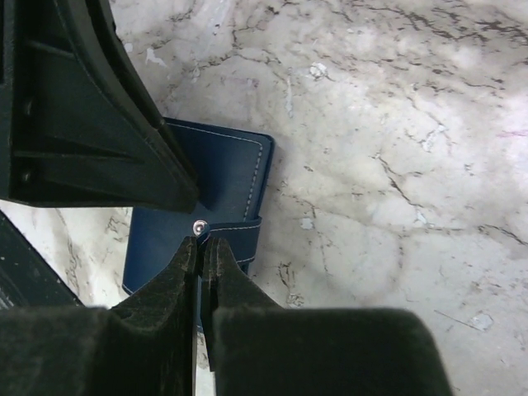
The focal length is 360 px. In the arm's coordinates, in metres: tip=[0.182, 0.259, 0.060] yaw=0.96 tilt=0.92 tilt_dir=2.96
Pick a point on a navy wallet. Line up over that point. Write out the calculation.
Navy wallet: at (228, 153)
Spot straight below the gripper: (252, 229)
Offset right in the image: about -0.005 m
Offset up in the image: about 0.040 m
Image right, in the arm's axes = (cos(yaw), sin(yaw)) = (cos(0.96), sin(0.96)) = (0.574, 0.819)
Image up, in the arm's axes = (-sin(yaw), cos(yaw)) = (-0.819, 0.574)
Move = offset right * image right + offset up * image up = -0.005 * (0.574, 0.819) + 0.040 * (-0.819, 0.574) = (-0.036, 0.019) m
Goal = tip + move = (0.182, 0.259) + (-0.036, 0.019) = (0.146, 0.278) m
Distance to move = sqrt((-0.036)^2 + 0.019^2) = 0.041 m
Lined up before the move (within 0.02 m)? 0.041 >= 0.02, so no
